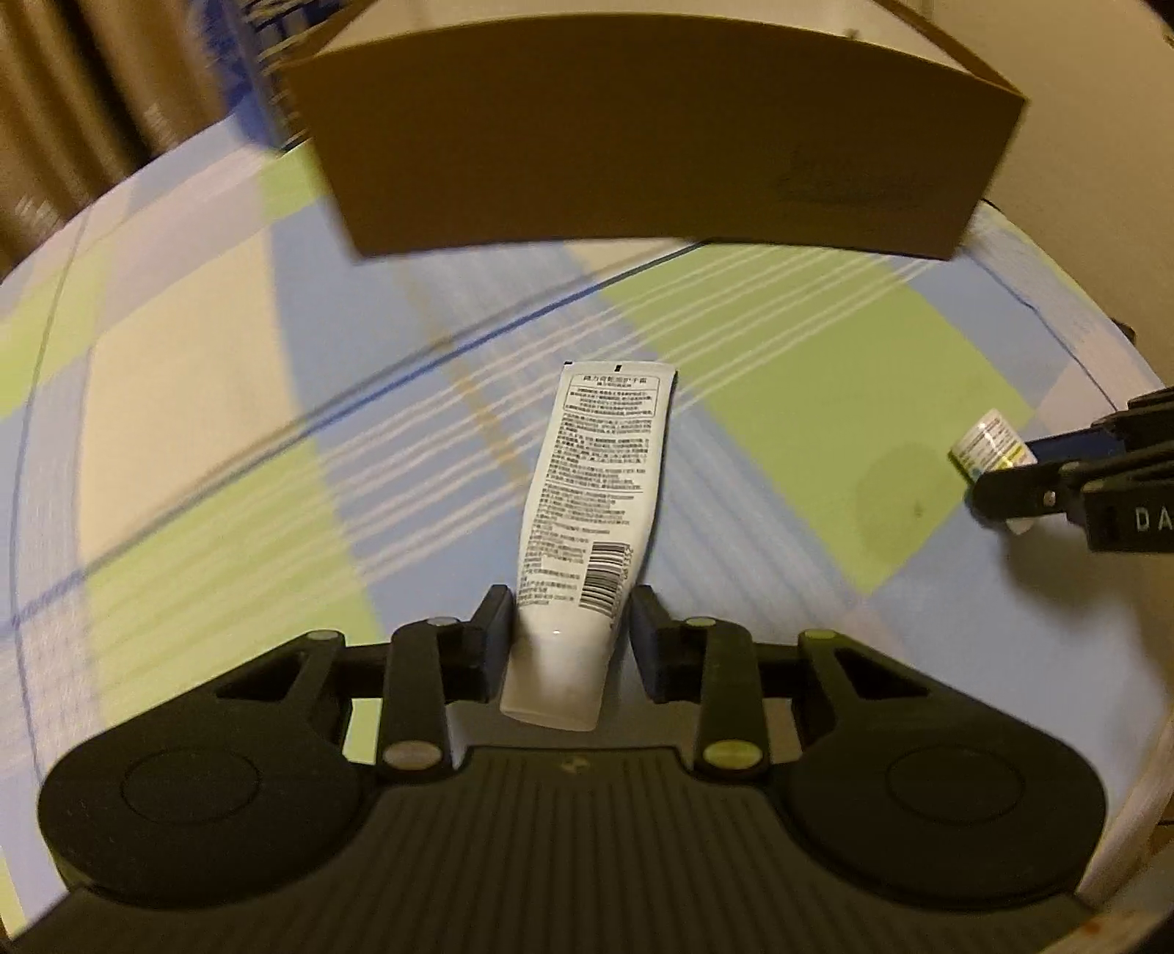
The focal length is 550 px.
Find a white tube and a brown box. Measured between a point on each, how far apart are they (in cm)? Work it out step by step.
White tube: pixel (596, 478), depth ≈ 17.6 cm
Brown box: pixel (845, 124), depth ≈ 18.2 cm
Difference in the image plane ≈ 18.8 cm
Depth difference = 18.2 - 17.6 = 0.6 cm
Total distance = √(difference in the image plane² + depth difference²) = √(18.8² + 0.6²) = 18.8 cm
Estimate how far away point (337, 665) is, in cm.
8.8
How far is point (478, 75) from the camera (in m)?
0.171
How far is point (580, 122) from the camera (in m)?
0.193
